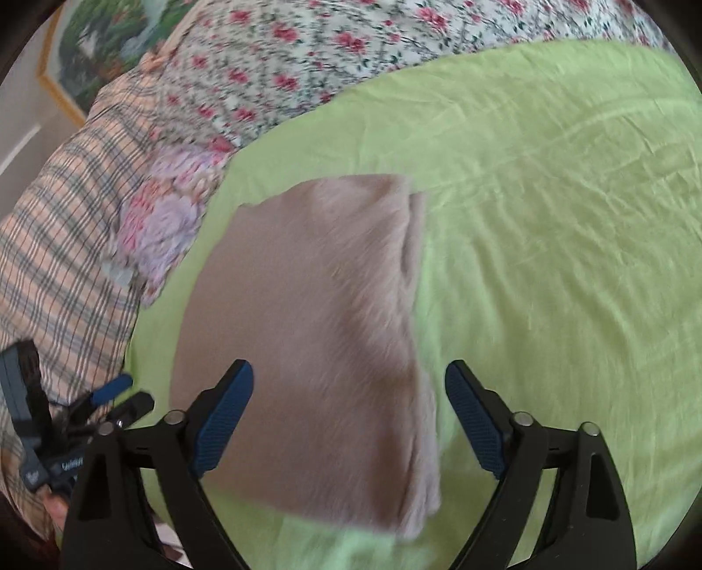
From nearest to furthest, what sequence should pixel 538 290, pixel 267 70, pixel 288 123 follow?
pixel 538 290 < pixel 267 70 < pixel 288 123

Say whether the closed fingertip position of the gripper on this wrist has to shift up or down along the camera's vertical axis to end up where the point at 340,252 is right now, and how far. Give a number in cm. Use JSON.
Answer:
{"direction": "up", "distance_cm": 6.1}

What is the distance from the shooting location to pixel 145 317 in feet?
1.49

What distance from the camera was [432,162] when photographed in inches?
10.19

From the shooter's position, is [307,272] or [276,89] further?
[276,89]

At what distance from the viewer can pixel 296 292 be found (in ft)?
0.57

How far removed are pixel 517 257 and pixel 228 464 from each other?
0.25 m

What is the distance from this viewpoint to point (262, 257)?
0.22 meters

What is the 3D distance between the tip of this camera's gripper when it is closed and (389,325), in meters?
0.03

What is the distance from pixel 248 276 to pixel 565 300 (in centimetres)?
22.7

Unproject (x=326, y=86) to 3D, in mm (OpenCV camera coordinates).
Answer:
(-41, -380, 394)

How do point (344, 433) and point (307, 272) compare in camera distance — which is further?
point (307, 272)

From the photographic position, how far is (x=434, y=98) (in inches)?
11.33

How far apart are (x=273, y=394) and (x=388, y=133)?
32.7 cm

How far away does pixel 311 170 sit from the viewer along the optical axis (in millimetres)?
365

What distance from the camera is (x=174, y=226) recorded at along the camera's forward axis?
0.51 m

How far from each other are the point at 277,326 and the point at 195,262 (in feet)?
1.22

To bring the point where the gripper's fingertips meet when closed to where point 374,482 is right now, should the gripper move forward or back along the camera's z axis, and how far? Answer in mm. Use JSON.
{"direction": "back", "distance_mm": 25}

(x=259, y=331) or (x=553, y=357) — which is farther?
(x=259, y=331)

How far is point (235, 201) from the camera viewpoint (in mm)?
461

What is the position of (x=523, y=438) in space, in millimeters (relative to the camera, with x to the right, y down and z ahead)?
(51, 43, 58)

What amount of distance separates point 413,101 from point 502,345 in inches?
13.48

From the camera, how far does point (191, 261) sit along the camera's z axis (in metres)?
0.47

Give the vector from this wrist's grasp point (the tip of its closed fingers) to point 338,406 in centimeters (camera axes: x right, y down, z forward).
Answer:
(-0.6, 2.4, 0.5)

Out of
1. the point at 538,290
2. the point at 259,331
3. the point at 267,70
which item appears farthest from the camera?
the point at 267,70

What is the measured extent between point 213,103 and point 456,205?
568mm

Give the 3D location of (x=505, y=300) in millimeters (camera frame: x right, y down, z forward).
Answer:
(100, 5, 152)
